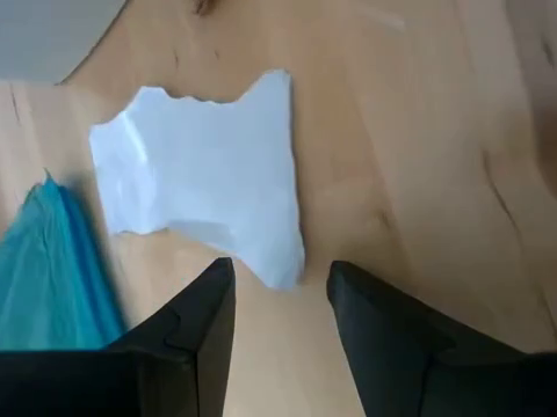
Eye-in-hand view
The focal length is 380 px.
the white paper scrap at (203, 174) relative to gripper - 2.9 centimetres left, then 2.3 centimetres up, then 3.1 centimetres forward
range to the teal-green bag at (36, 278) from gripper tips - 15.7 centimetres
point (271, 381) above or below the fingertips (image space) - below
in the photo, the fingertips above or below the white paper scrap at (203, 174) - below
